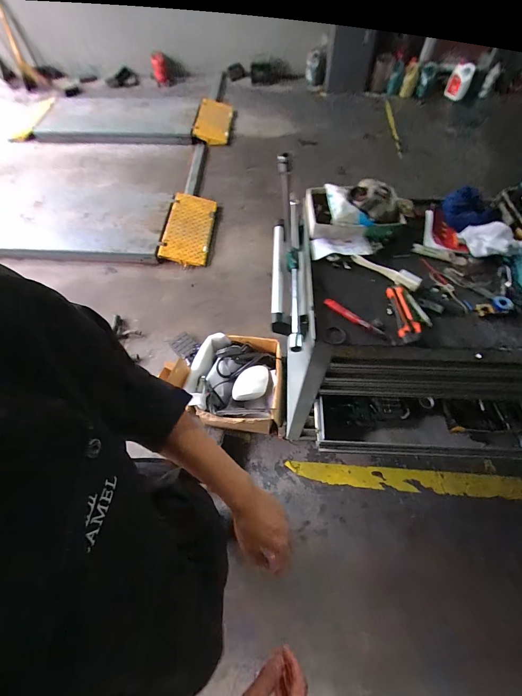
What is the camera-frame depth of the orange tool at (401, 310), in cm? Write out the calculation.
Edges: (396, 285), (412, 340)
Physical size across the view ≈ 12.2 cm
Size in pixels = √((412 - 396)² + (340 - 285)²) = 57 px
Focal length ≈ 300 px
Distance = focal length · physical size / size in pixels = 300 · 12.2 / 57 = 64.2 cm
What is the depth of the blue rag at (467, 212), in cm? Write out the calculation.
Edges: (447, 225), (498, 210)
Physical size across the view ≈ 13.2 cm
Size in pixels = √((498 - 447)² + (225 - 210)²) = 53 px
Distance = focal length · physical size / size in pixels = 300 · 13.2 / 53 = 74.7 cm
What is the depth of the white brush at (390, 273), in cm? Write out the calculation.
Edges: (351, 256), (420, 287)
Physical size across the view ≈ 17.5 cm
Size in pixels = √((420 - 351)² + (287 - 256)²) = 76 px
Distance = focal length · physical size / size in pixels = 300 · 17.5 / 76 = 69.1 cm
